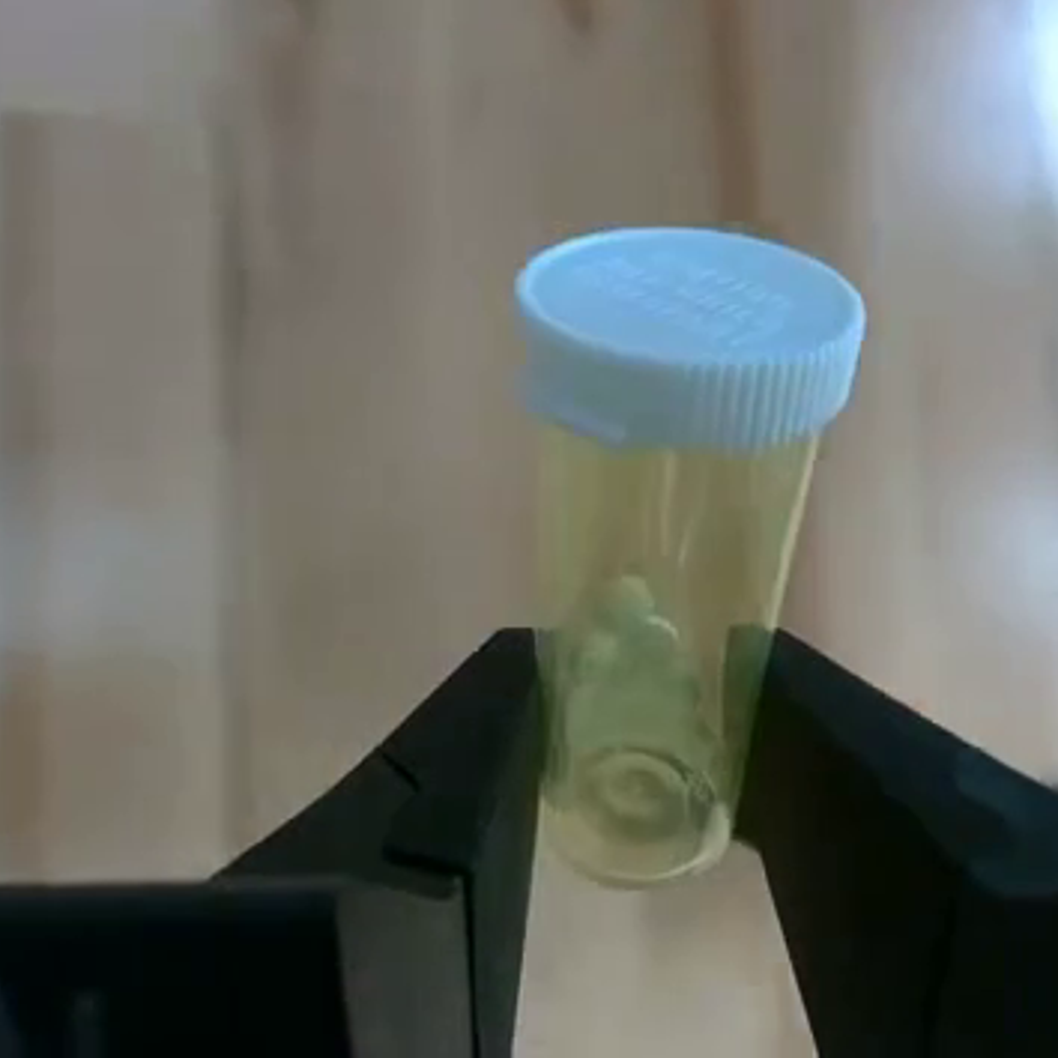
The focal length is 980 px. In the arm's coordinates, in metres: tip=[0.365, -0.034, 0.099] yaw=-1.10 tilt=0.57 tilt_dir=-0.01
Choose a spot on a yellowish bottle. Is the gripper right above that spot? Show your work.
Yellowish bottle: at (697, 327)
Where the gripper would land: (476, 663)
Offset right in the image ≈ -0.014 m, after correcting for the viewing angle (in raw pixels, the point is right of the landing spot)
Offset up in the image ≈ 0.025 m
Image right, in the arm's axes = (cos(yaw), sin(yaw)) = (cos(-1.10), sin(-1.10)) = (0.454, -0.891)
Image up, in the arm's axes = (-sin(yaw), cos(yaw)) = (0.891, 0.454)
Move = offset right * image right + offset up * image up = -0.014 * (0.454, -0.891) + 0.025 * (0.891, 0.454) = (0.016, 0.024) m
New position = tip + move = (0.365, -0.034) + (0.016, 0.024) = (0.381, -0.010) m
Distance to move = sqrt(0.016^2 + 0.024^2) = 0.029 m
Lined up (within 0.02 m)? 0.029 >= 0.02, so no
